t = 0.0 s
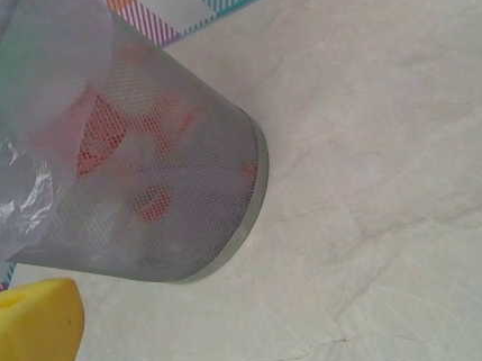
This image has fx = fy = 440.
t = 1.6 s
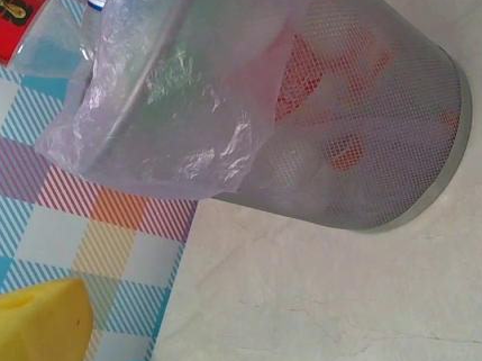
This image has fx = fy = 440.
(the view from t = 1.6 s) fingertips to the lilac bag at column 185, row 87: 16.8cm
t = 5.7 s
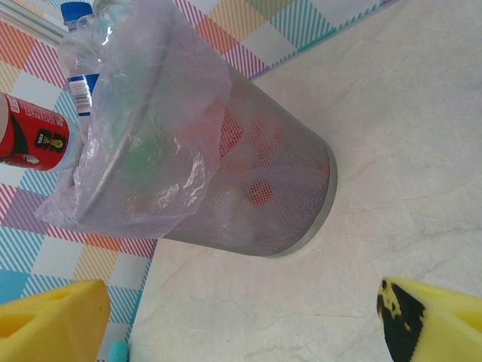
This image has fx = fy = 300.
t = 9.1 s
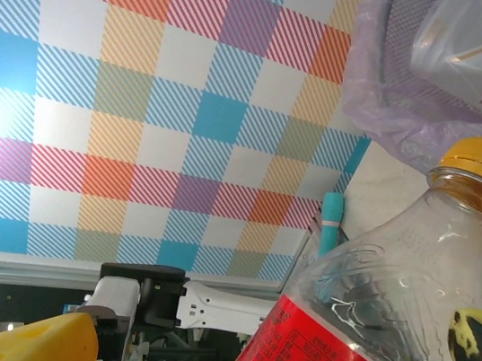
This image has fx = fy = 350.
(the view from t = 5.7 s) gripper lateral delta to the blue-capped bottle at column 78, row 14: left: 16.8cm
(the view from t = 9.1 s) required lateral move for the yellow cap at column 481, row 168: right
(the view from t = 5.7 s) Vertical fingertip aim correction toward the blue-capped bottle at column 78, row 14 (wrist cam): up
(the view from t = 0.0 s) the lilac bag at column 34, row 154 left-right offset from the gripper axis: left: 15.0cm
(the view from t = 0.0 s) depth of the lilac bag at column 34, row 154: 26.3cm
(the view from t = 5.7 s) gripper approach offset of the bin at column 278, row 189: 23.6cm
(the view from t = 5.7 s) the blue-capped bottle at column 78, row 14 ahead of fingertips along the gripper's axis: 28.1cm
